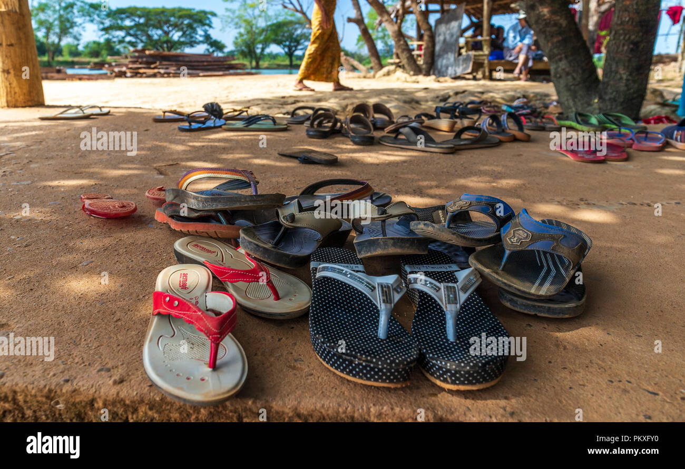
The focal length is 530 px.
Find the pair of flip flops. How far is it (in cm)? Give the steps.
Location: (384, 339)
Edges: (312, 300), (505, 355)
Span in the image = sqrt((505 - 312)^2 + (355 - 300)^2) = 201 px
Physical span: about 26.0 cm
Depth = focal length * physical span / span in the image = 530 * 26.0 / 201 = 68.6 cm
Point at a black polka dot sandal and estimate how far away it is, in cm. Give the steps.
Location: (358, 321)
Edges: (320, 248), (392, 387)
Span in the image = sqrt((392 - 320)^2 + (387 - 248)^2) = 157 px
Physical span: about 20.0 cm
Depth = focal length * physical span / span in the image = 530 * 20.0 / 157 = 67.5 cm
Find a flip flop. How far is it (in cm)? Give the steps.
Location: (193, 338)
Edges: (179, 266), (205, 404)
Span in the image = sqrt((205 - 179)^2 + (404 - 266)^2) = 140 px
Physical span: about 17.0 cm
Depth = focal length * physical span / span in the image = 530 * 17.0 / 140 = 64.4 cm
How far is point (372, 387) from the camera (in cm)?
62.8
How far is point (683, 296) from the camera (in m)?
0.813
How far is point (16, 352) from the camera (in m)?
0.654
